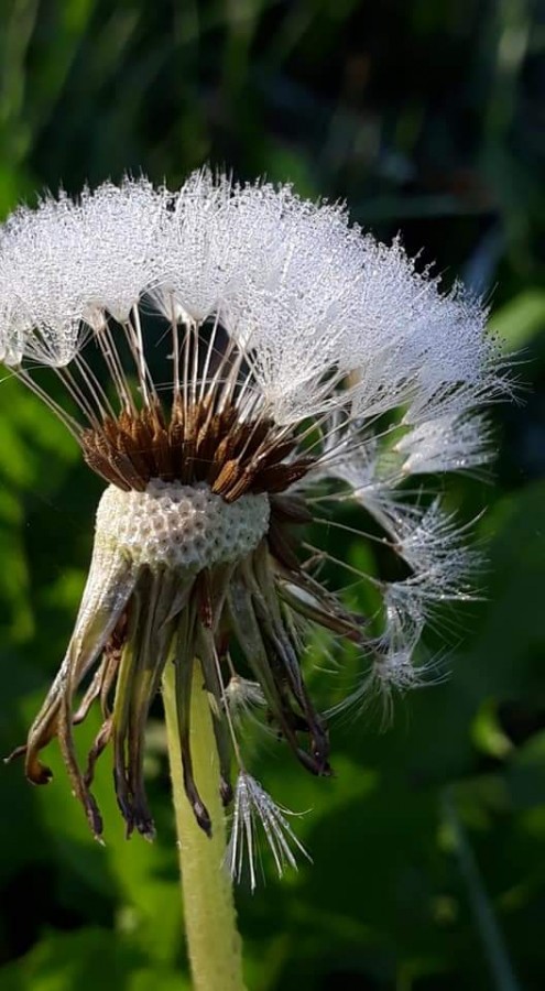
Operator: To pick up the wilted sepal @ (x=76, y=666), how wide is it across (centimetres)?
Robot: 0.3
Operator: What's the distance to the wilted sepal @ (x=76, y=666) from the camera position (centimetres)?
Robot: 12.2
